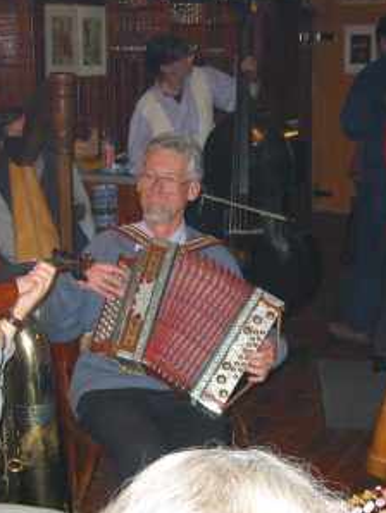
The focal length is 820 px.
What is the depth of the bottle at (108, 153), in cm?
525.4
